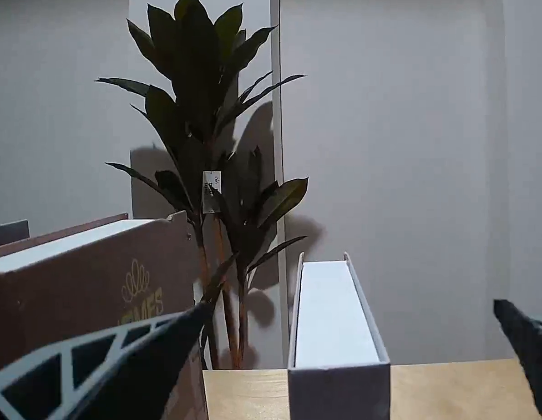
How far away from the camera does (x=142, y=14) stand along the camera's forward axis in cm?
151.3

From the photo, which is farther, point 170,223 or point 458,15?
point 458,15

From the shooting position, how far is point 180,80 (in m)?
1.201

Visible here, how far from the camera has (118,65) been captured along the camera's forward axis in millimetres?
1722

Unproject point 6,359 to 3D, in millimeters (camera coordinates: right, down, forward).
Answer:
(-80, 45, 134)

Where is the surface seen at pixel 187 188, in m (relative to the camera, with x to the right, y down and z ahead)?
(-0.249, -0.063, 1.340)

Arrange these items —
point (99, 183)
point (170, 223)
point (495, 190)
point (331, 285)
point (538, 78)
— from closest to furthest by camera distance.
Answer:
point (331, 285)
point (170, 223)
point (538, 78)
point (495, 190)
point (99, 183)

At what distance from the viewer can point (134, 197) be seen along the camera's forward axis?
5.188 feet

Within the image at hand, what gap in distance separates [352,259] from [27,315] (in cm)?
159.8

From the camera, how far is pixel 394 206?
1.637 metres

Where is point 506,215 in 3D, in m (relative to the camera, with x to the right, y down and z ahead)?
(0.801, 0.024, 1.411)

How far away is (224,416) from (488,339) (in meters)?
1.399

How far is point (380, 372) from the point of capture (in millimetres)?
126

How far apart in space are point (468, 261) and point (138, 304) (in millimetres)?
1611

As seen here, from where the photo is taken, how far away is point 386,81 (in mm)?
1600

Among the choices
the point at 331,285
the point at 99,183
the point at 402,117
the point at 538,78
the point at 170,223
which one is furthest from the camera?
the point at 99,183

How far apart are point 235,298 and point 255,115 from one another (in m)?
0.618

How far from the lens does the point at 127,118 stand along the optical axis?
173.6cm

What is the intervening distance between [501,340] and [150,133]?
146.5 cm

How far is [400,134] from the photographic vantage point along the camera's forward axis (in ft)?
5.278

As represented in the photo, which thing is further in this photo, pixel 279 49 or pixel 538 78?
pixel 279 49

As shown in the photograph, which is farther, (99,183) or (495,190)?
(99,183)

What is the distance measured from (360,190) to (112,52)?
108.2cm
